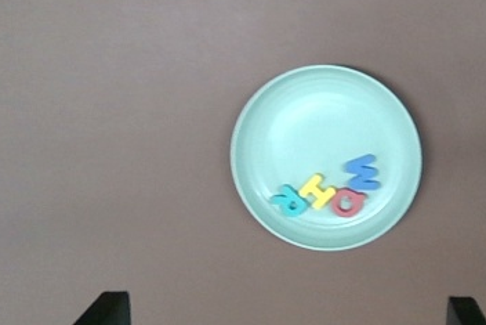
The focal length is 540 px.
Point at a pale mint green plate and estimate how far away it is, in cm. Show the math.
Pixel: (316, 118)
Endpoints: (231, 157), (420, 157)
Apparent size = 420 - 231 = 189 px
Actual size ≈ 20.0 cm
Depth = focal length × actual size / apparent size = 540 × 20.0 / 189 = 57.1 cm
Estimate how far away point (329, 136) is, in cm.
57.9
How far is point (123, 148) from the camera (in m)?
0.610
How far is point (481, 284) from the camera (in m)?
0.591
